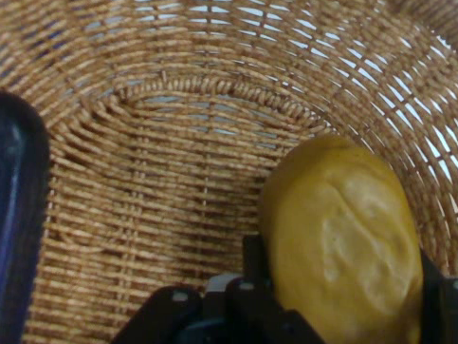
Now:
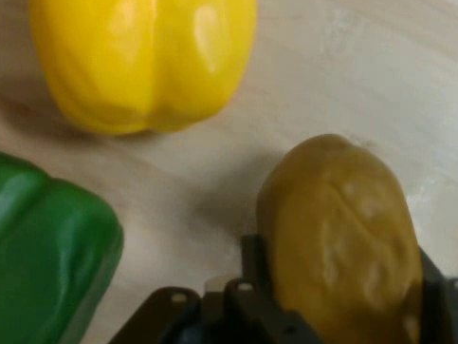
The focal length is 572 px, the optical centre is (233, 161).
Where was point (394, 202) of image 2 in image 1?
moved
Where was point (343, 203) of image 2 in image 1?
moved
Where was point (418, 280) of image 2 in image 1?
moved
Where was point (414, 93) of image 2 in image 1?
out of view
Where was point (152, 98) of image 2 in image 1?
out of view
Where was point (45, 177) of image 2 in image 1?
out of view
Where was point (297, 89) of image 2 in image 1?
out of view
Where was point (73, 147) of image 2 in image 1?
out of view
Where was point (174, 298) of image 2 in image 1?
on the gripper
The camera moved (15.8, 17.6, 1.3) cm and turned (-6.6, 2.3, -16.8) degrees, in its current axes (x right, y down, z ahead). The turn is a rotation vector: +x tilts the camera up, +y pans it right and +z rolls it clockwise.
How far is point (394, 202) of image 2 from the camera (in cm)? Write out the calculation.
In image 1: it moved, so can't triangulate
Depth by eye ≈ 15.9 cm
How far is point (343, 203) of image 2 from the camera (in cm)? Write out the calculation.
In image 1: it moved, so can't triangulate
Depth by eye ≈ 15.5 cm
